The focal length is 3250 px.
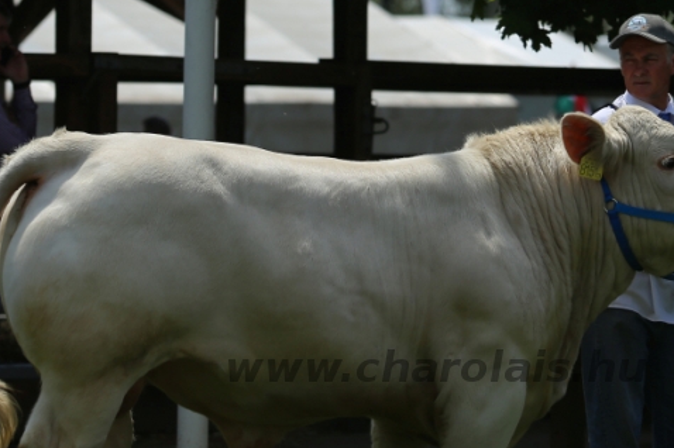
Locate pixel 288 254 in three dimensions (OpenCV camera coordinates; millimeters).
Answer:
(-142, 89, 9516)

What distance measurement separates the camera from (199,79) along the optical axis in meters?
13.9

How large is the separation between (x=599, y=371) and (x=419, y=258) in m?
1.51

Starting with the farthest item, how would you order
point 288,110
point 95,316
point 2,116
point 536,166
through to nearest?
point 288,110, point 2,116, point 536,166, point 95,316

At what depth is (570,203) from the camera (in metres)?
10.7

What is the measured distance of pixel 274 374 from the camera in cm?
970

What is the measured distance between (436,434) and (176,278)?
1.51 metres

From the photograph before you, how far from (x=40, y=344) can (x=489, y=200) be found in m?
1.93

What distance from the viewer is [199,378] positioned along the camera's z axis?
31.7ft

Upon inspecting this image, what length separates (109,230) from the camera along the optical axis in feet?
29.9

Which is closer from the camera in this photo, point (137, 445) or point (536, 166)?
point (536, 166)

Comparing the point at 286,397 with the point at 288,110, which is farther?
the point at 288,110

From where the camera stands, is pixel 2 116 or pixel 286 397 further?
pixel 2 116

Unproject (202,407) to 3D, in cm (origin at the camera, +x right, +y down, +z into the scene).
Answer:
(-41, 57, 1004)

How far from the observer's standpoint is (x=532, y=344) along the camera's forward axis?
33.7ft

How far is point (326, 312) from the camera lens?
379 inches

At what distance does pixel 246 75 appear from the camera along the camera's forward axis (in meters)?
18.0

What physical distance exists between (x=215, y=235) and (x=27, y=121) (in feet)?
24.1

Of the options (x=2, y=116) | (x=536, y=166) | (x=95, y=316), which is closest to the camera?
(x=95, y=316)

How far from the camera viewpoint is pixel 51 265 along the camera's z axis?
29.6ft

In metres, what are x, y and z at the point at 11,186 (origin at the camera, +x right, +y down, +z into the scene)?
(-0.94, -0.11, 9.44)

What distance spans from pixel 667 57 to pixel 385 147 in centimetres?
3411

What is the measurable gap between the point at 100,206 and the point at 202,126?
4.72 meters
